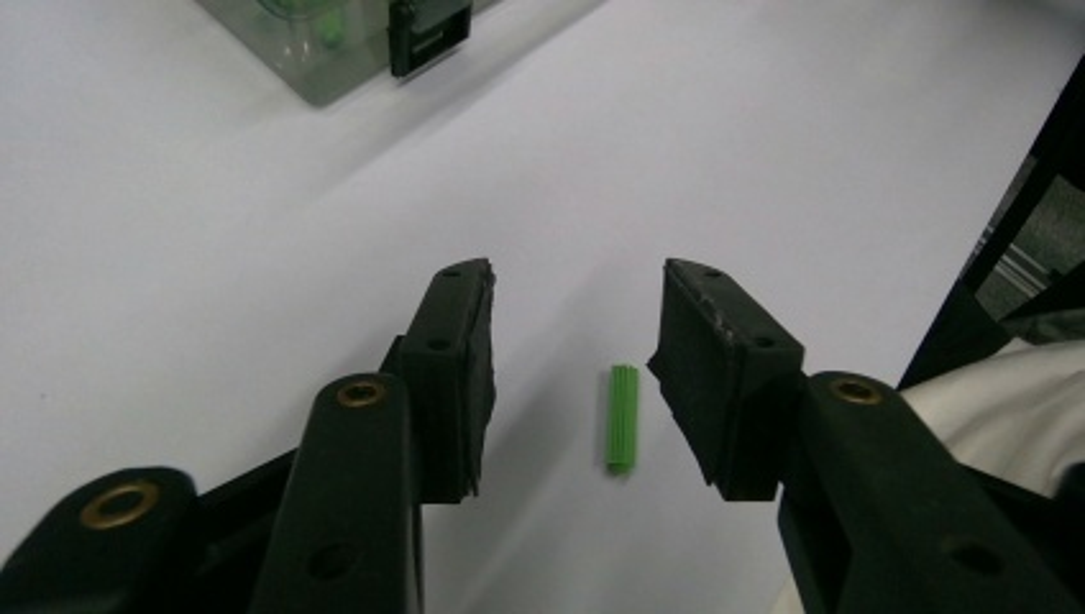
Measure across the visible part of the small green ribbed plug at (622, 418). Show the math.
True size ~ 2.6 cm
Opposite edges: (619, 474), (625, 365)
Apparent size = sqrt((625 - 619)**2 + (474 - 365)**2) = 109 px
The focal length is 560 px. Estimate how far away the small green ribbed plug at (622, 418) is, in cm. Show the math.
Distance from the camera = focal length * true size / apparent size = 560 * 2.6 / 109 = 13.4 cm
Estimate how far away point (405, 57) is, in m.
0.15
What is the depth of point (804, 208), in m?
0.17
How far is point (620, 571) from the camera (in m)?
0.12
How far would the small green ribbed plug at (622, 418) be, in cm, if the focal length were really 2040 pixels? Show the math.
Distance from the camera = focal length * true size / apparent size = 2040 * 2.6 / 109 = 48.7 cm
